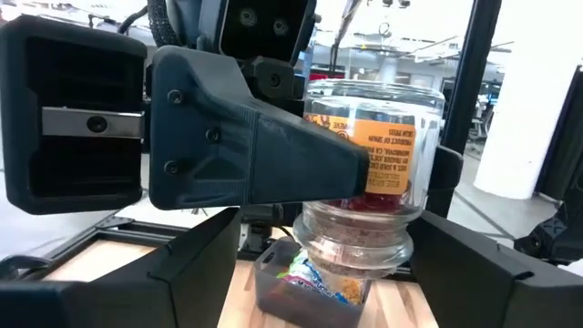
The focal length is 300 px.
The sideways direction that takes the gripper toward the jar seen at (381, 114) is right.
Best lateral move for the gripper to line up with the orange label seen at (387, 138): right.
